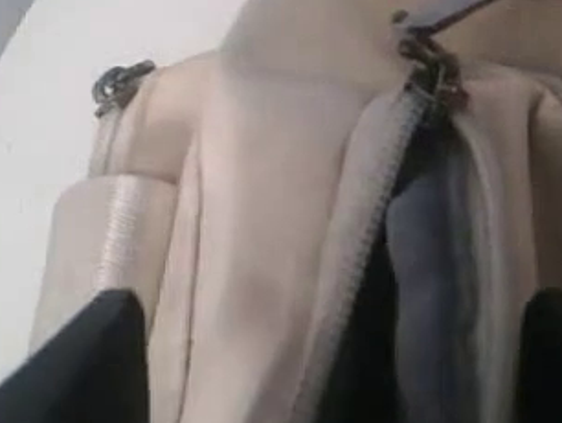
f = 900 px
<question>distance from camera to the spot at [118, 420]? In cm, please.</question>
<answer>The depth is 10.8 cm.</answer>
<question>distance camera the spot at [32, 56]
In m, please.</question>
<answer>Its depth is about 0.514 m.</answer>
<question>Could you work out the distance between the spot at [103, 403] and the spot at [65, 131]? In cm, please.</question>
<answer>The distance is about 38.2 cm.</answer>
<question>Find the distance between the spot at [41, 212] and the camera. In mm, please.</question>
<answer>The spot at [41, 212] sits about 444 mm away.</answer>
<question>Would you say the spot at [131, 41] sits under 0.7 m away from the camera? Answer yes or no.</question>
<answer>Yes</answer>
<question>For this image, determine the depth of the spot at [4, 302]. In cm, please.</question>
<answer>Approximately 42.5 cm.</answer>
